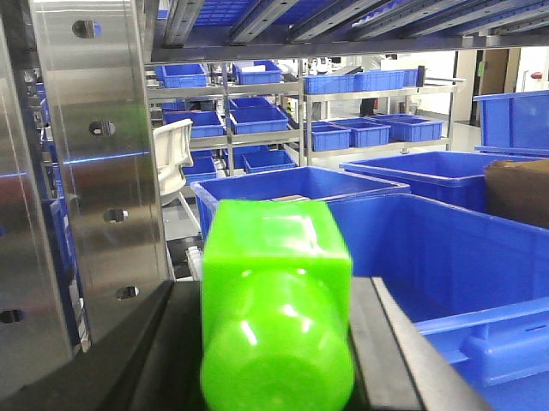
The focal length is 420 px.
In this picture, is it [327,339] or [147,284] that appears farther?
[147,284]

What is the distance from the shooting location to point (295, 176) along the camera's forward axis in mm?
1131

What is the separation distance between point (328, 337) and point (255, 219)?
0.034 meters

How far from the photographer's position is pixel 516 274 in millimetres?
499

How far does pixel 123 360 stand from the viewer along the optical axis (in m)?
0.080

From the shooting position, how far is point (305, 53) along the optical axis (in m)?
0.979

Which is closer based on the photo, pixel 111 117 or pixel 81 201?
pixel 111 117

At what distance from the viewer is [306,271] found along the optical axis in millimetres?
84

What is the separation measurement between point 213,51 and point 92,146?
75.0cm

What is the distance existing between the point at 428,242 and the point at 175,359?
628mm

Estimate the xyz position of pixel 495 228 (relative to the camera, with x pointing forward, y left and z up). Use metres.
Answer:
(0.524, -0.281, -0.048)

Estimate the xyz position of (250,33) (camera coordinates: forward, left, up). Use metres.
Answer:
(0.861, 0.031, 0.316)

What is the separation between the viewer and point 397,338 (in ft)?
0.283

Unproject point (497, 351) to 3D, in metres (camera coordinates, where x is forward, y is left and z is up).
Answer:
(0.277, -0.150, -0.106)

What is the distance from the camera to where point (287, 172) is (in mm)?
1124

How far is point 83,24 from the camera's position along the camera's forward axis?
225 mm

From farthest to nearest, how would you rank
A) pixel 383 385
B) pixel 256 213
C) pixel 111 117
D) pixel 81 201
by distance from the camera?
pixel 81 201, pixel 111 117, pixel 256 213, pixel 383 385

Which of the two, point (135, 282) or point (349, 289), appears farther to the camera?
point (135, 282)

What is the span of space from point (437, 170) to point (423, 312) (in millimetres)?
736

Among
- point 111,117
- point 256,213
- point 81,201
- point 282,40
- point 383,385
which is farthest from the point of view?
point 282,40

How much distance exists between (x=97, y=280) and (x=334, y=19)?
0.699m

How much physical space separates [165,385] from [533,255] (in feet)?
1.660

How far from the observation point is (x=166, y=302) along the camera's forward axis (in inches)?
4.10
